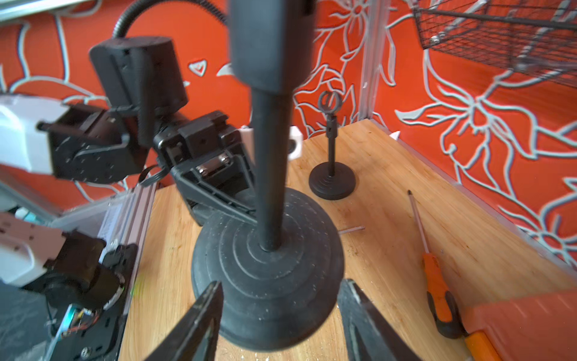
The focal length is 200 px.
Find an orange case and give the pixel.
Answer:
[531, 321]

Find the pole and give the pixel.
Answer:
(268,155)

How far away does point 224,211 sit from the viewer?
0.520ft

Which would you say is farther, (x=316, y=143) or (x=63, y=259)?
(x=316, y=143)

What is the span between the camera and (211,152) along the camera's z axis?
18.2 centimetres

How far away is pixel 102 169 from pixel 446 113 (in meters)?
0.630

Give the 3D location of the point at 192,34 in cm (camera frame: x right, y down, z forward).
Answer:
(-20.4, -30.1, 45.9)

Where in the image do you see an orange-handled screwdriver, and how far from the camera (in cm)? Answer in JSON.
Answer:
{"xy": [435, 282], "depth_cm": 31.0}

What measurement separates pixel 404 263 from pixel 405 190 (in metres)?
0.169

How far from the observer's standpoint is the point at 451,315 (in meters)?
0.274

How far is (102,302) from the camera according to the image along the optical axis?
14.30 inches

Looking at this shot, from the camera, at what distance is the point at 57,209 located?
1.935 feet

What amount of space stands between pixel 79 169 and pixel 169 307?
11.21 inches

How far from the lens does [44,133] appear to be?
0.182 meters

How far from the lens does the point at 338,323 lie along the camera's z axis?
0.315m

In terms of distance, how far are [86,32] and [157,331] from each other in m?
0.550

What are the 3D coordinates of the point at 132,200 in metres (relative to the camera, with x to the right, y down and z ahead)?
(-0.443, 0.067, 0.595)

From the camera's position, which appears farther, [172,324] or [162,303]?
[162,303]

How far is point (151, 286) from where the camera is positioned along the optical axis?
1.326ft

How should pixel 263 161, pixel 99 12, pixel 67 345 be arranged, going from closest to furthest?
1. pixel 263 161
2. pixel 67 345
3. pixel 99 12
